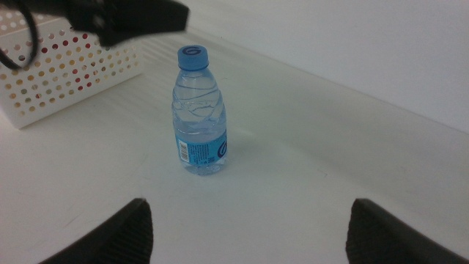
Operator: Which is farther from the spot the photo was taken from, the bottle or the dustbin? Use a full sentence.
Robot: Ranking the bottle and the dustbin by depth, the farther comes out as the dustbin.
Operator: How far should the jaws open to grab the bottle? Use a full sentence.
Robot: The span of the bottle from edge to edge is 6.2 centimeters.
